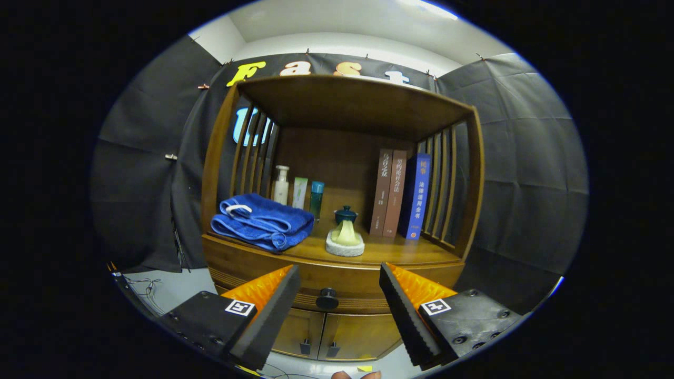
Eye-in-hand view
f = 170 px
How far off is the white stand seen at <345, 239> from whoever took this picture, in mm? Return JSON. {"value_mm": 298}
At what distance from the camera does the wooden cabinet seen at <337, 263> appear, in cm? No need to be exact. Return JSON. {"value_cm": 27}
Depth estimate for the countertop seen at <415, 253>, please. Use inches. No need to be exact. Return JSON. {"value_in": 13}
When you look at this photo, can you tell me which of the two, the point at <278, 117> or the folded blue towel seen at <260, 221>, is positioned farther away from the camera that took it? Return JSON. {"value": "point at <278, 117>"}
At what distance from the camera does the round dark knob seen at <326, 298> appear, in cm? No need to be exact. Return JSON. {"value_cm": 23}
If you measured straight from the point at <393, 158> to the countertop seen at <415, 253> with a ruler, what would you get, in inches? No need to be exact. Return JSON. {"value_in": 11}
